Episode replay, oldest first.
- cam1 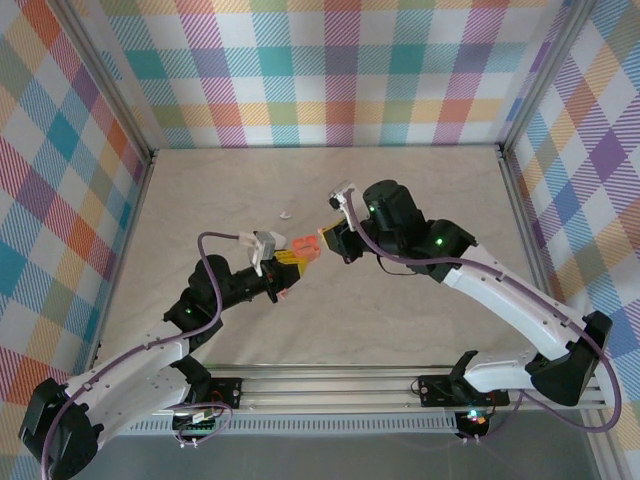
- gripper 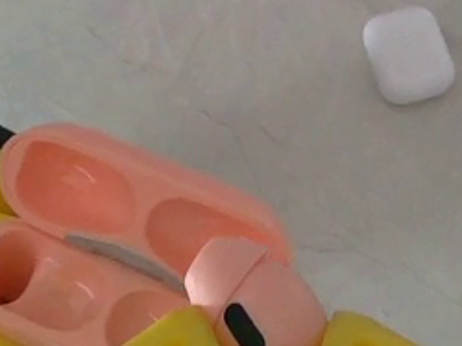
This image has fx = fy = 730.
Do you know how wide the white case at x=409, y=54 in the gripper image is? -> 0.043 m
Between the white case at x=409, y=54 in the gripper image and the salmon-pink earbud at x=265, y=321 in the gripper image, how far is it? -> 0.349 m
